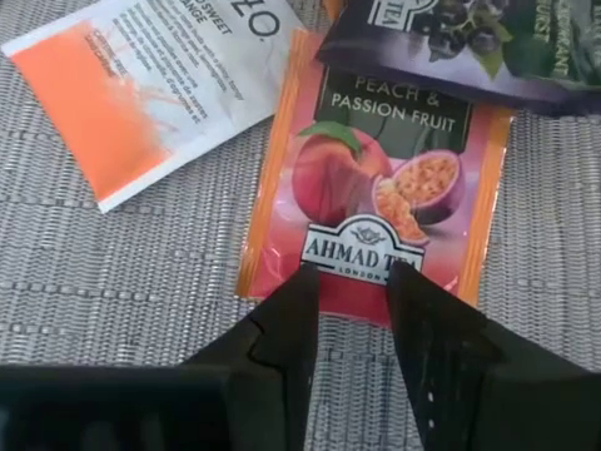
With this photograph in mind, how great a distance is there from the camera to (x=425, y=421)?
8.4 centimetres

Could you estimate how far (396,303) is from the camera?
99 millimetres

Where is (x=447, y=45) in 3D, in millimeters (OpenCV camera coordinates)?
(37, -45, 101)

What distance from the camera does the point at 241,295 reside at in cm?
10.4

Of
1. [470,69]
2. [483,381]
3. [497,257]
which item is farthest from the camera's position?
[497,257]

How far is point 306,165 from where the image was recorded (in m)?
0.104

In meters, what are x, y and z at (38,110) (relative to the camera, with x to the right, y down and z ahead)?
(-0.083, -0.037, 0.133)

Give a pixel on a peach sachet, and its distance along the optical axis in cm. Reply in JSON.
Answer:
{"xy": [376, 188], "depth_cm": 10.3}

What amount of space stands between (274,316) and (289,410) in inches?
0.75

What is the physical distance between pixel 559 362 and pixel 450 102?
6.9 centimetres

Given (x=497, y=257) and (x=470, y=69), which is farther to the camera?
(x=497, y=257)

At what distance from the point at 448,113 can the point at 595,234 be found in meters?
0.065

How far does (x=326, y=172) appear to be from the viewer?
10.4cm

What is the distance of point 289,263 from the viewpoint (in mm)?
101

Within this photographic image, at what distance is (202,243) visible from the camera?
0.397 feet

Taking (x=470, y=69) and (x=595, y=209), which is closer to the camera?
(x=470, y=69)

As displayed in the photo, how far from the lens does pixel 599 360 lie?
0.374ft

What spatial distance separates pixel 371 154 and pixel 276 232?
3.1cm
